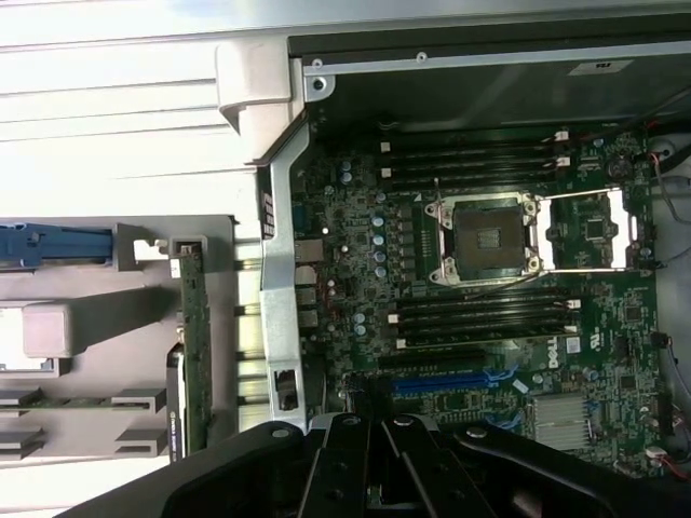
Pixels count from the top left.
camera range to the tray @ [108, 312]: 271 mm
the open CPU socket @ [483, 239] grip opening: 69 mm
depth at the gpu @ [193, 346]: 304 mm
